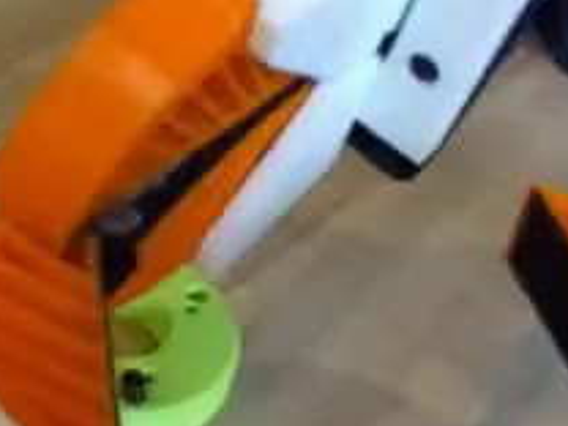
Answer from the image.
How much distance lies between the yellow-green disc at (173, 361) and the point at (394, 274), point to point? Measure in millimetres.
133
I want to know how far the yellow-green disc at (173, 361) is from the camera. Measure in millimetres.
355
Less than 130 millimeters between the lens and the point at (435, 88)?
no
